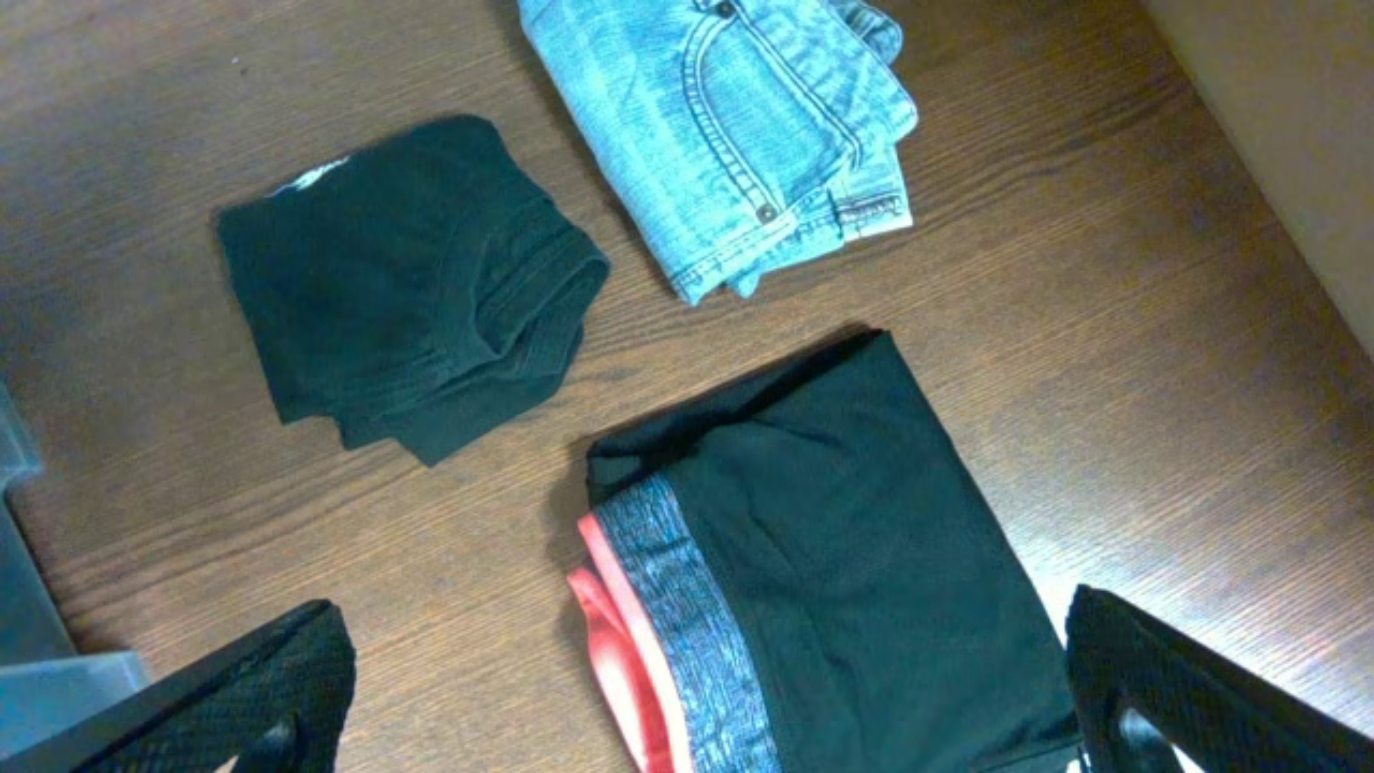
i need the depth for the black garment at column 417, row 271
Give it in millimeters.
Around 336 mm
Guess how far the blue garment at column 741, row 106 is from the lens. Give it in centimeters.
Around 35.0 cm
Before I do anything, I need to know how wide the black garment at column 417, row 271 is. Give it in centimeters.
Around 16.3 cm
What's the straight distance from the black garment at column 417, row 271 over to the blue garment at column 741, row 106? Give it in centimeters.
Around 18.0 cm
